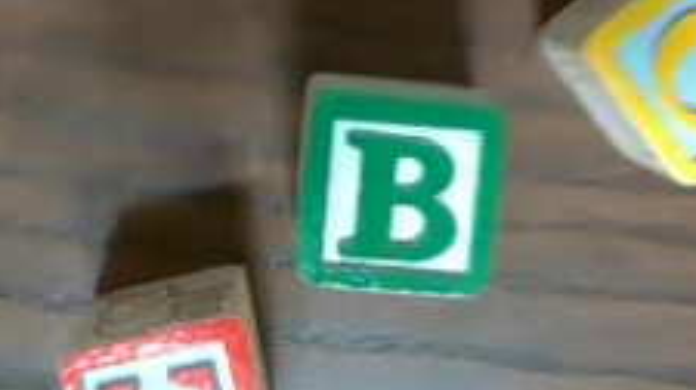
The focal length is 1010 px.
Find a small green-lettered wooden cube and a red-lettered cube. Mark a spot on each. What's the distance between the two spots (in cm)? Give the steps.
Small green-lettered wooden cube: pixel (406, 137), depth ≈ 15.2 cm
Red-lettered cube: pixel (165, 366), depth ≈ 15.2 cm
Gap across the image ≈ 5.0 cm
Depth gap = 15.2 - 15.2 = 0.0 cm
Total distance = √(gap across the image² + depth gap²) = √(5.0² + 0.0²) = 5.0 cm
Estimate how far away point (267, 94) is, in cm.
18.1
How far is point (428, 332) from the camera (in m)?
0.186
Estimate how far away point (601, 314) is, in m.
0.187
